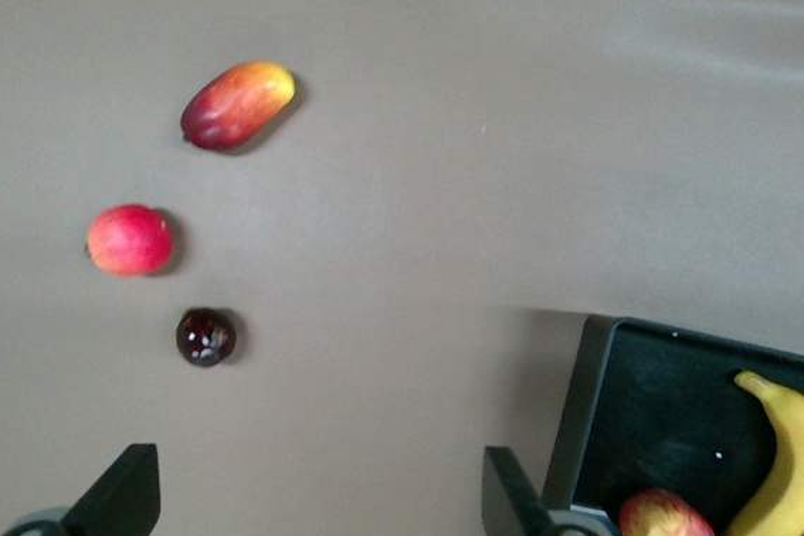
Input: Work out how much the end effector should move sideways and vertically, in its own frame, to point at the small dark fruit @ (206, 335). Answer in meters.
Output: Left: 0.14 m / down: 0.04 m
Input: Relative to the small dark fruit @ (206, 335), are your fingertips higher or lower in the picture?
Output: Lower
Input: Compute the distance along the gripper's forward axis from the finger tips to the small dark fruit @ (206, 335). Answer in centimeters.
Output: 38 cm
